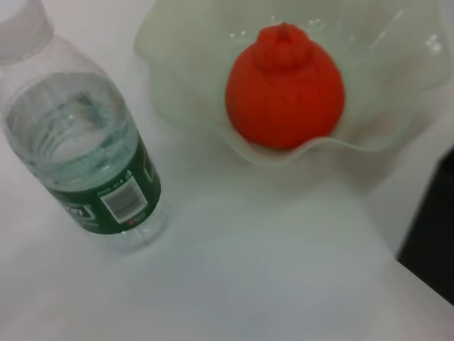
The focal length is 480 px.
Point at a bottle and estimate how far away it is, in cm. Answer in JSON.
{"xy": [71, 129], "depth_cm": 22.7}
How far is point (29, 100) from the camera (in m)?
0.21
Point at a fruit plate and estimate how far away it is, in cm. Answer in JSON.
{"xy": [388, 45], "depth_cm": 37.0}
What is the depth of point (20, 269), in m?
0.32
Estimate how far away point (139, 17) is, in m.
0.44
